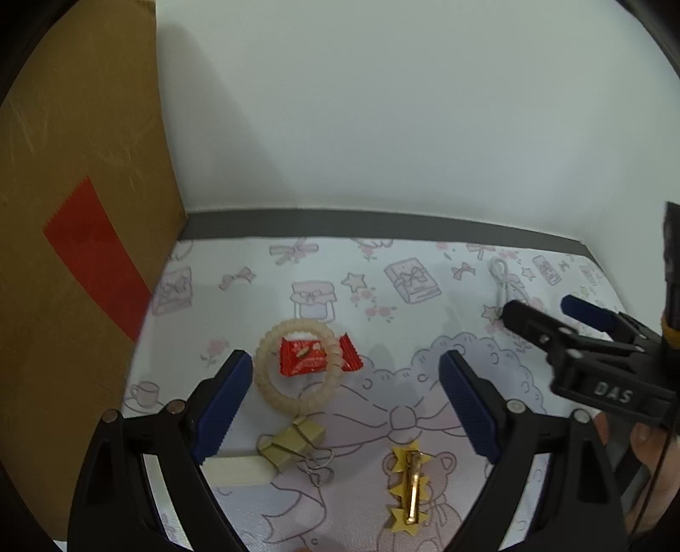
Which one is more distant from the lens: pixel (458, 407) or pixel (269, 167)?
Pixel (269, 167)
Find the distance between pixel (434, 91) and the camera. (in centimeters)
16.8 cm
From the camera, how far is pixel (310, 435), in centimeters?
11.5 cm
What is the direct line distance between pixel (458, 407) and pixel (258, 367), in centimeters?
10.8 cm
